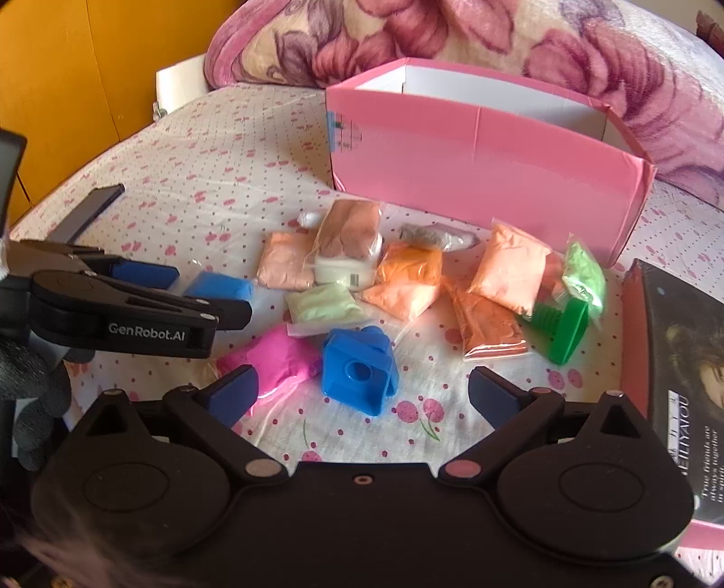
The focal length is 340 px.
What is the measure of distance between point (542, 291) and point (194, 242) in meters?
0.281

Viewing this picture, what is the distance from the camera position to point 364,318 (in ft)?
0.622

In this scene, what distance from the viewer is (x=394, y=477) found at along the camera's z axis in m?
0.056

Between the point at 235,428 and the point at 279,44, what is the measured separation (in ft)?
2.428

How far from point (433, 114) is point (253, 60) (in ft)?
2.121

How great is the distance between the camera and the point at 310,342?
0.604ft

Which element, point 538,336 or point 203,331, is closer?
point 203,331

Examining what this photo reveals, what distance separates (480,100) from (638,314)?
12.52 inches

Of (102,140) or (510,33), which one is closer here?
(510,33)

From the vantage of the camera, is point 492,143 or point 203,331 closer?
point 203,331

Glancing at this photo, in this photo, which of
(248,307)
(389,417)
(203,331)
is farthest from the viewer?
(248,307)

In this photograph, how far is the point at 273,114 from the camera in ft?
1.690

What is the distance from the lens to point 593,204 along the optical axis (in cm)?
20.8

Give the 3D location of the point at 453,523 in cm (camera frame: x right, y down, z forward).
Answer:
(1.4, 3.7, 4.3)

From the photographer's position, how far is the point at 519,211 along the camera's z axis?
24.7 cm

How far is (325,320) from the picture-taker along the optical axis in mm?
181

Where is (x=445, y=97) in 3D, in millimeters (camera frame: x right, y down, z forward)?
(105, -252, 374)

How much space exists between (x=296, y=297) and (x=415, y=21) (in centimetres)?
53.2

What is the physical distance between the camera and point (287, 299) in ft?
0.711

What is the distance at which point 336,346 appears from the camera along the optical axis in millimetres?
156

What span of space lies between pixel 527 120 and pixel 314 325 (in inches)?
7.75

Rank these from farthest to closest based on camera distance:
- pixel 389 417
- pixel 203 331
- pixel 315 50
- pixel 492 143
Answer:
pixel 315 50, pixel 492 143, pixel 389 417, pixel 203 331

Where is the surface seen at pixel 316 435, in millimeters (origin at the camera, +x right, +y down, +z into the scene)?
(-23, 70, 154)
